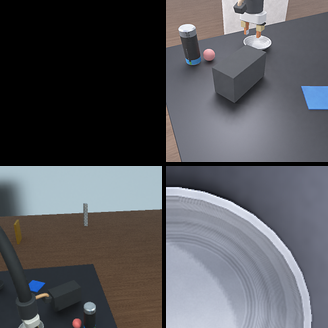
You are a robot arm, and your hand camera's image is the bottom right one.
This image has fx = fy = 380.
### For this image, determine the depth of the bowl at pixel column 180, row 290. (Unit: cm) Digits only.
16.9

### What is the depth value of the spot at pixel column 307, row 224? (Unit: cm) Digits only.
16.6

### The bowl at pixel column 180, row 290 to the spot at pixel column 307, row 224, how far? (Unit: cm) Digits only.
6.3

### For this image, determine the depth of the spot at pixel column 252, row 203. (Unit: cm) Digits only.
16.3

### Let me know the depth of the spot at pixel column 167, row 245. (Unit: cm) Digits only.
16.4

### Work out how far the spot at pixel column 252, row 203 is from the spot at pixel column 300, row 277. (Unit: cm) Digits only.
3.9

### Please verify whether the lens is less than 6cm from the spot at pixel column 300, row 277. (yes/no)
no

